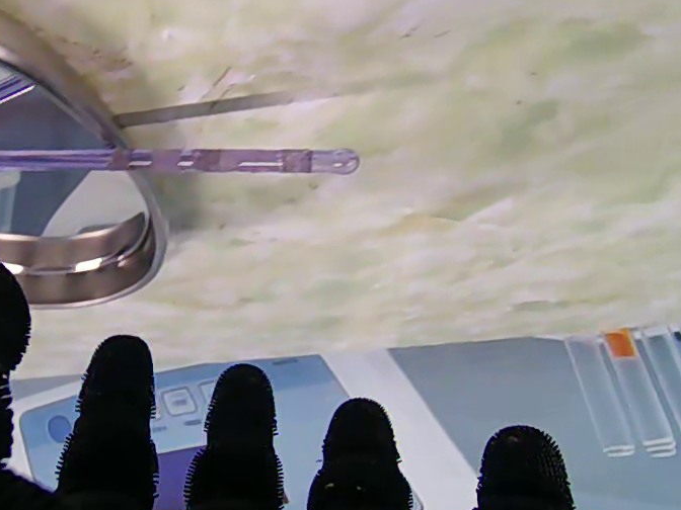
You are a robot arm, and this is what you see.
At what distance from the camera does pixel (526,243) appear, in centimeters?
approximately 33.6 centimeters
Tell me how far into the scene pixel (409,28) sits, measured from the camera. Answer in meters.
approximately 0.167 meters
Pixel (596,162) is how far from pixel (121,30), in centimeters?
approximately 19.9 centimeters
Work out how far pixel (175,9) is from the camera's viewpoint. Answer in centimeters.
approximately 14.3 centimeters
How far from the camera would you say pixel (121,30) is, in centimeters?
approximately 14.5 centimeters
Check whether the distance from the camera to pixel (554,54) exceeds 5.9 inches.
yep
